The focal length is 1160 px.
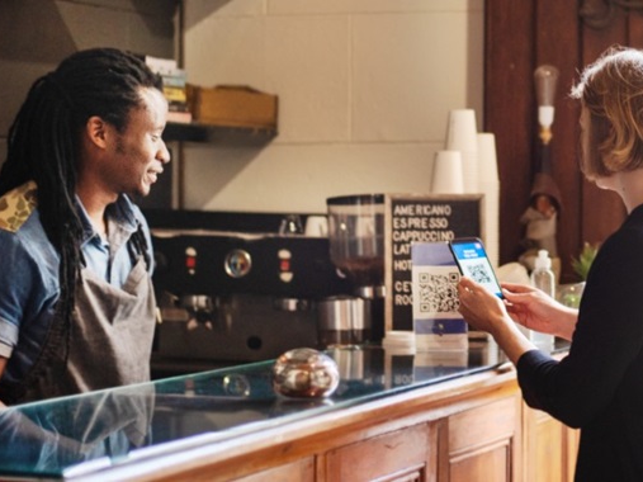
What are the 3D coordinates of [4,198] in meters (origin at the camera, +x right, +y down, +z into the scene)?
(-0.66, -0.09, 2.45)

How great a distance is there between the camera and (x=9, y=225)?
2.38 meters

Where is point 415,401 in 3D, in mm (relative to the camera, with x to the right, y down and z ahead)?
(174, 297, 2150)

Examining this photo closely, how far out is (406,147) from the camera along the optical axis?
4.31m

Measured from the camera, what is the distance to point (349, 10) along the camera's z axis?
4.36 metres

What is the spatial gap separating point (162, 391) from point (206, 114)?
213 cm

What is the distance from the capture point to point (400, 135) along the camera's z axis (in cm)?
432

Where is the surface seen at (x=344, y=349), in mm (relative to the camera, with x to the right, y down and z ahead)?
(57, 273, 2923)

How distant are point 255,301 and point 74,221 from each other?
137cm

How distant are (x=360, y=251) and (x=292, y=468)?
1.65 metres

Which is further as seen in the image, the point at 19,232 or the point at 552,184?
the point at 552,184

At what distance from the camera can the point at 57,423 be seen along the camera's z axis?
1766mm

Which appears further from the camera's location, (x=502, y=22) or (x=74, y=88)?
(x=502, y=22)

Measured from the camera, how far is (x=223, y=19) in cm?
452

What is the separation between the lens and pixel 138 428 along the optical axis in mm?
1715

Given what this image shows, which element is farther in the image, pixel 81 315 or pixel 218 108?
pixel 218 108

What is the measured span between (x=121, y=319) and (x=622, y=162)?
45.7 inches

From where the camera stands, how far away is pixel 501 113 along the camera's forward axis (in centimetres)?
417

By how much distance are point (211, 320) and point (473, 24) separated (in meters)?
1.45

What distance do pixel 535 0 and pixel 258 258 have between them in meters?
1.39

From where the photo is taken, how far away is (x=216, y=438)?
163 centimetres

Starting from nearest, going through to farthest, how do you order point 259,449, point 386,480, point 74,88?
point 259,449
point 386,480
point 74,88

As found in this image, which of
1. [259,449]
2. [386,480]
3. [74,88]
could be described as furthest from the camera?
[74,88]
